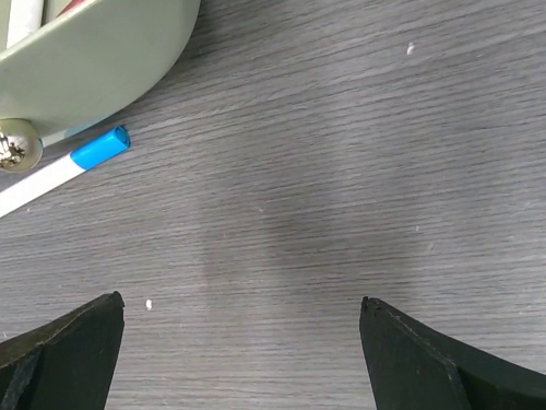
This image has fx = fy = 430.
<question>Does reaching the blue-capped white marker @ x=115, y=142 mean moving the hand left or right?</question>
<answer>left</answer>
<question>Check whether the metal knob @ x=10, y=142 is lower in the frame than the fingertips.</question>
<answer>no</answer>
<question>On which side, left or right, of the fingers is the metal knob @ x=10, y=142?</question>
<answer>left</answer>
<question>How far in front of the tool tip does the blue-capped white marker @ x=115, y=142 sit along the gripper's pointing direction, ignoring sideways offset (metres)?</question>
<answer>approx. 0.100 metres</answer>
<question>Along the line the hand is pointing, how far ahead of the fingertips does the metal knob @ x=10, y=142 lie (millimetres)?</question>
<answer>approx. 61 millimetres</answer>
